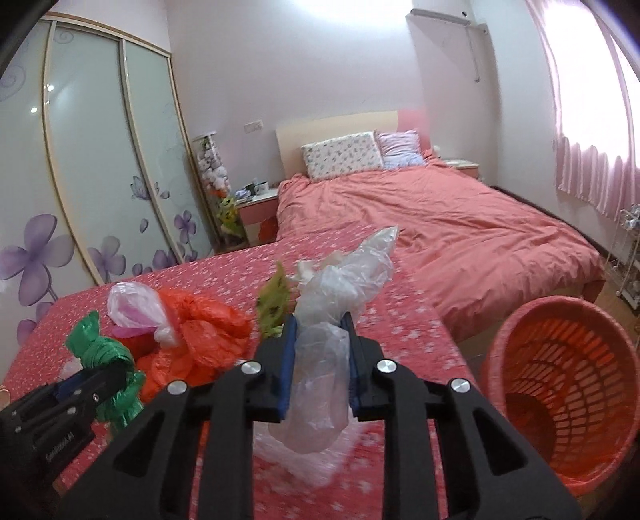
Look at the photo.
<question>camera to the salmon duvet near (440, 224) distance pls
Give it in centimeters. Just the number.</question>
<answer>99.8</answer>
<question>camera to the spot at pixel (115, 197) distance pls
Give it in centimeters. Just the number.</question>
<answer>104.9</answer>
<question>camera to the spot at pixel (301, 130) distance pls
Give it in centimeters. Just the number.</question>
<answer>201.4</answer>
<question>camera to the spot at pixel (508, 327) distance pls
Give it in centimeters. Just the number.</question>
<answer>21.9</answer>
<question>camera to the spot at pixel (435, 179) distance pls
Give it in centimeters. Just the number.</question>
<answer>157.5</answer>
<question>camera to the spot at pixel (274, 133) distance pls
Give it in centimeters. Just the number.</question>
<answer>207.6</answer>
